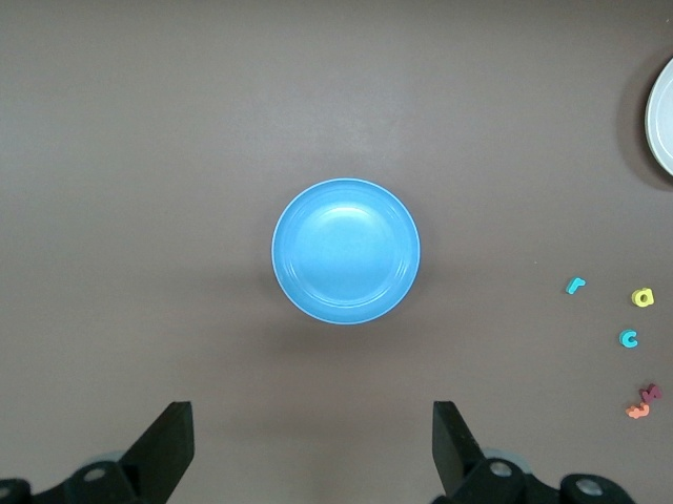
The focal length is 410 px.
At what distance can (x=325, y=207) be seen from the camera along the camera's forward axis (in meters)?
0.55

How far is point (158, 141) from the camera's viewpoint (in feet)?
1.78

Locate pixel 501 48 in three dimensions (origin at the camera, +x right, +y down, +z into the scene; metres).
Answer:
(0.210, -0.271, 0.526)

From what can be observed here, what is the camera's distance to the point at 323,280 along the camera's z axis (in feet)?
1.86

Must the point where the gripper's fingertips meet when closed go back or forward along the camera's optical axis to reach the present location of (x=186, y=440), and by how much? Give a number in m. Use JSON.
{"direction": "back", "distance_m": 0.019}

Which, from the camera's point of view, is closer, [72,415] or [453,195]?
[453,195]

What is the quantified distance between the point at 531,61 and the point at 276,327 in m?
0.50

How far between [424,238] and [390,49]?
252 millimetres

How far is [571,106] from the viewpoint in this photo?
53.8 cm

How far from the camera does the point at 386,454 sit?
617mm

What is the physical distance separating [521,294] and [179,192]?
0.50 meters

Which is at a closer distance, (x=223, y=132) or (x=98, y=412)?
(x=223, y=132)

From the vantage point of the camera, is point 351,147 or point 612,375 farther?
point 612,375

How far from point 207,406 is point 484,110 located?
1.883 feet

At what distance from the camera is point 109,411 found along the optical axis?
23.74 inches

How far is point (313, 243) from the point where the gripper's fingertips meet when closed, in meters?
0.40

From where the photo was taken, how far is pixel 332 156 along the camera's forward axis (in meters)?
0.55

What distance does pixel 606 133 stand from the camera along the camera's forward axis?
54.4cm

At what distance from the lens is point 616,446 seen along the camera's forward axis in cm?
62.0

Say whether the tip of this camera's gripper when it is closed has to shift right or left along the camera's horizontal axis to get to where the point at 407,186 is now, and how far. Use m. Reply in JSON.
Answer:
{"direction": "right", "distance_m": 0.102}

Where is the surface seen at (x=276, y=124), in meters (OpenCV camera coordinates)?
(-0.085, -0.176, 0.540)

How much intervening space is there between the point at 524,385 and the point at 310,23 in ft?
1.93

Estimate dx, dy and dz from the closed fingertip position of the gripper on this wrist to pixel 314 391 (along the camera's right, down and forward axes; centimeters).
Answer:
(-2.6, 13.6, 43.6)

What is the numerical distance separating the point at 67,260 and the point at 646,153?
2.662 ft

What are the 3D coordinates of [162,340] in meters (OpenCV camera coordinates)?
(-0.256, 0.122, 0.586)
